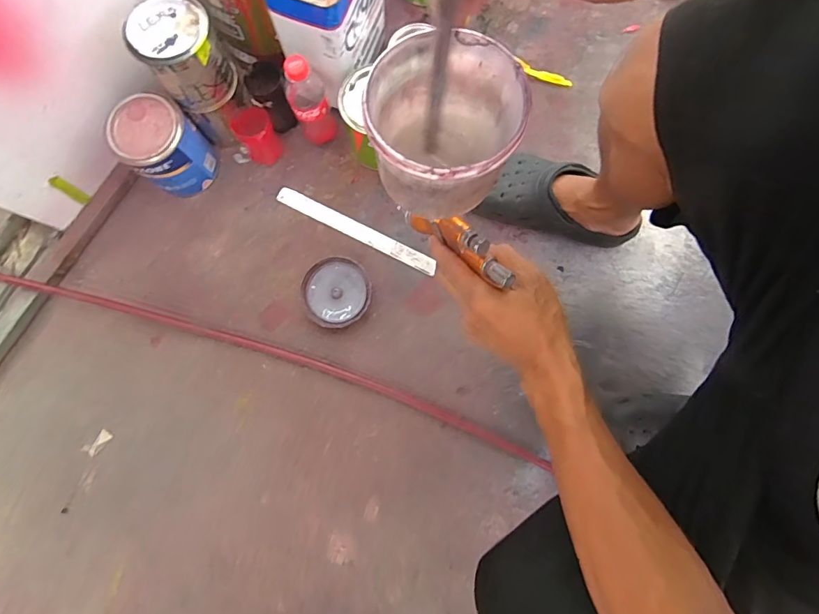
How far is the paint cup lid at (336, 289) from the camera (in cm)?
69.1
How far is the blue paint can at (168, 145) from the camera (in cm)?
67.2
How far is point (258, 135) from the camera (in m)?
0.68
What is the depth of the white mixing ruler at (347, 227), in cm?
72.6
